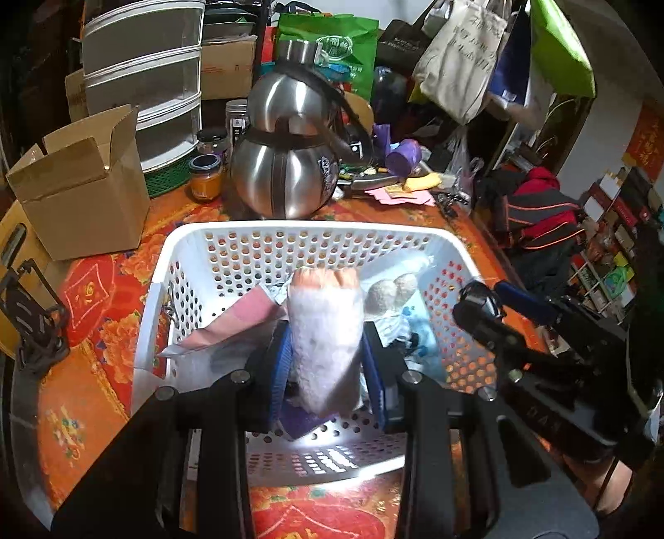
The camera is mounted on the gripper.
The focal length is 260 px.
camera-to-fuzzy white plush paw at pixel (324, 332) distance:
10.9 centimeters
point (441, 176) range from camera:
58.5 centimeters
front-most of point (198, 180), the white perforated basket at pixel (187, 257):
the white perforated basket at pixel (187, 257)
viewer distance to point (382, 142):
52.3 centimeters
distance camera to point (201, 254):
23.3 centimeters
camera depth of point (178, 266):
20.5 centimeters
